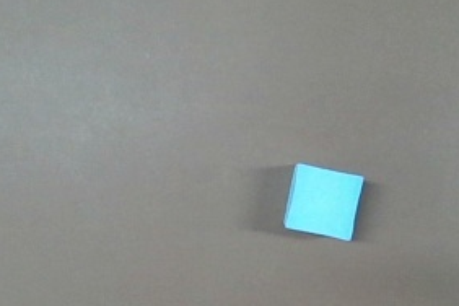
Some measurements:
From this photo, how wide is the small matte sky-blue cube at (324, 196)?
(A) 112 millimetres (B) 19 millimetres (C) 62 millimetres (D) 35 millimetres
(C) 62 millimetres
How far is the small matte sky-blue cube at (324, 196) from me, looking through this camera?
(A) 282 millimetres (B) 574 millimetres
(B) 574 millimetres
